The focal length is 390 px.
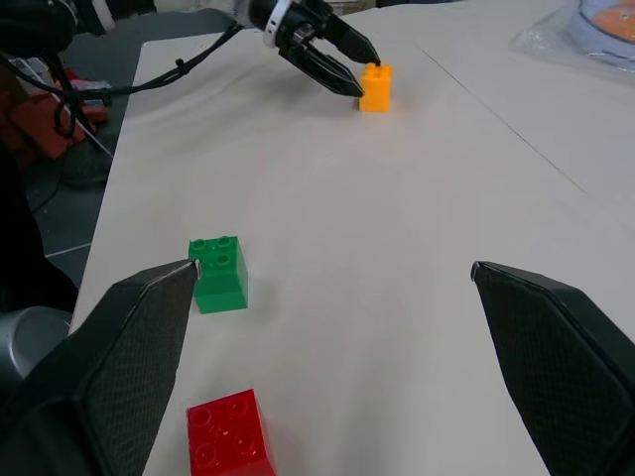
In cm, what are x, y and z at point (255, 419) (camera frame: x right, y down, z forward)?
(-2.3, 7.4, 15.8)

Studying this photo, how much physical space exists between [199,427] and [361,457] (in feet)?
0.25

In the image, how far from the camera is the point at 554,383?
6.8cm

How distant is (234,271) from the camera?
0.22m

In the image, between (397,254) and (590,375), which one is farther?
(397,254)

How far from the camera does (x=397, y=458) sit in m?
0.18

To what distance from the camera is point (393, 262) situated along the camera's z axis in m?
0.27

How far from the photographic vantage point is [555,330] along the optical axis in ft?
0.23

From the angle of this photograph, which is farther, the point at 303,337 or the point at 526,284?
the point at 303,337

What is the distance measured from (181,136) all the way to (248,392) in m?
0.31

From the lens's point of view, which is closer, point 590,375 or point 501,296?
point 590,375

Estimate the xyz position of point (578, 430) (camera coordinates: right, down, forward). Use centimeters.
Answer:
(4.3, 3.2, 6.3)

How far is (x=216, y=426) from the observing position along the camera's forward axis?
0.513 ft

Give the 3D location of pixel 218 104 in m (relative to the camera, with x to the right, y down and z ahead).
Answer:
(-0.106, -0.151, 0.443)

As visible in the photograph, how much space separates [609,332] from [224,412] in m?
0.14

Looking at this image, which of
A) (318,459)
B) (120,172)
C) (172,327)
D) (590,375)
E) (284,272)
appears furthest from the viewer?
(120,172)

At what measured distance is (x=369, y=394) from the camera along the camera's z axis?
202 mm

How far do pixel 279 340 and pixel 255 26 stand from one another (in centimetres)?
30.2

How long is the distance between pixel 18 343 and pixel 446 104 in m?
0.47

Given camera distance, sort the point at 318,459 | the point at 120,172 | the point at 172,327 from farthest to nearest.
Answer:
1. the point at 120,172
2. the point at 318,459
3. the point at 172,327

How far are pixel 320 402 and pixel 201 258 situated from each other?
0.337ft

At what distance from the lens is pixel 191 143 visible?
394 mm

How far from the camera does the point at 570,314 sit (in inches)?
2.62
